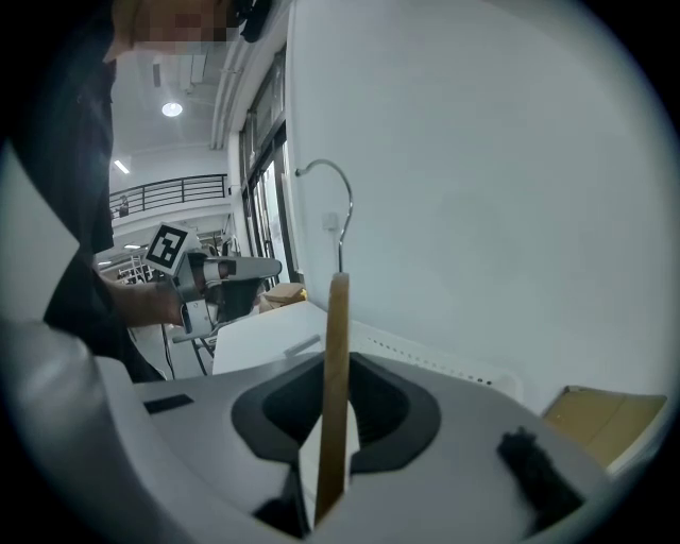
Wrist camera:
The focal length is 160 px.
Need to know the nearer one: the spot at x=363, y=158 or the spot at x=247, y=330. -> spot at x=363, y=158
Would you say the spot at x=259, y=151 or the spot at x=466, y=371 is farther from the camera? -> spot at x=259, y=151
What's the depth of the spot at x=387, y=252 in this frame? [centimetres] Number only. -> 61.7
Give the depth of the spot at x=334, y=190 relative to the camera. [centimetres] Number only. -> 74.6
